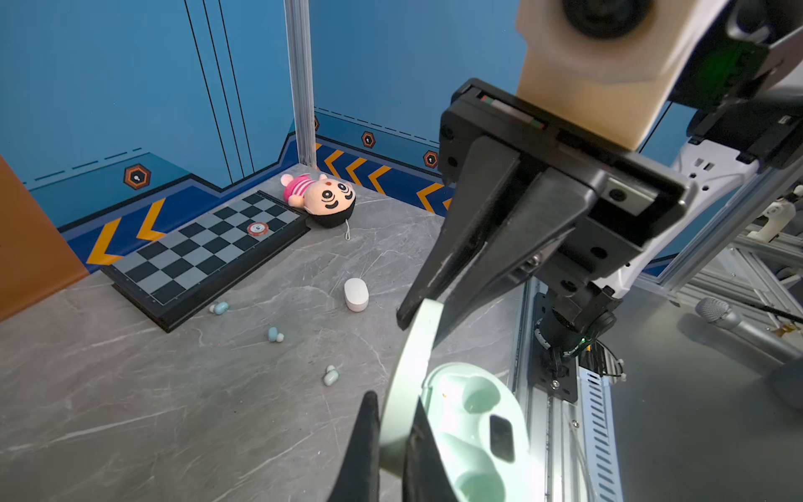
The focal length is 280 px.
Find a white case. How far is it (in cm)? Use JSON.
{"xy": [356, 295], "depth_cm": 49.4}
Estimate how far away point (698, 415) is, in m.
0.43
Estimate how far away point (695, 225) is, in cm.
60.4
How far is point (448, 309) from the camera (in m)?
0.11
